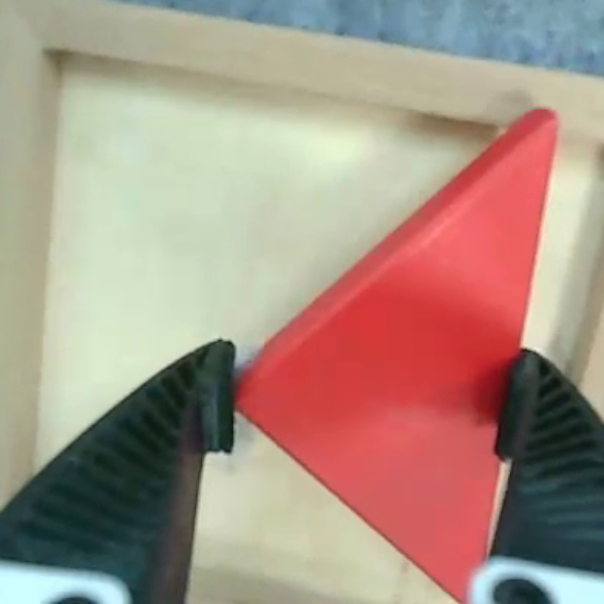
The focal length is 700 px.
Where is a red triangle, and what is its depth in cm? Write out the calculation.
Location: (379, 388)
Opposite edges: (294, 319), (513, 356)
Apparent size = √((513 − 294)² + (356 − 319)²) = 222 px
Actual size ≈ 3.6 cm
Distance = focal length × actual size / apparent size = 700 × 3.6 / 222 = 11.4 cm
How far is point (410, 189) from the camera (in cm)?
12.3
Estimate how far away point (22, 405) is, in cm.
13.7
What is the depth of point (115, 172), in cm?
13.0
